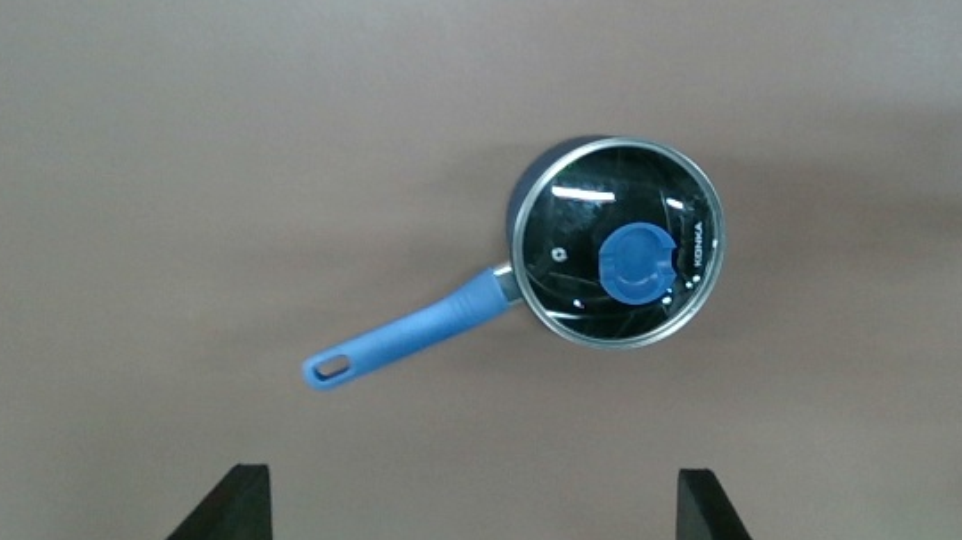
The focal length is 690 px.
Q: what correction lines the end effector up with the blue knob located at 635,257? horizontal and vertical
A: Right 9.3 cm, up 0.5 cm
Q: If I want the fingers aimed exactly at the round lid located at 619,225, how do I shift them without going forward?
A: Right 8.6 cm, up 2.5 cm
Q: Identify whether the blue handle located at 476,302 is left or right of the gripper in the image.
A: Left
Q: Report the distance the blue handle located at 476,302 lies ahead of the fingertips along the gripper's heading.
A: Approx. 37.2 cm
Q: how far till the fingertips are even with the blue knob located at 635,257
A: Approx. 34.0 cm
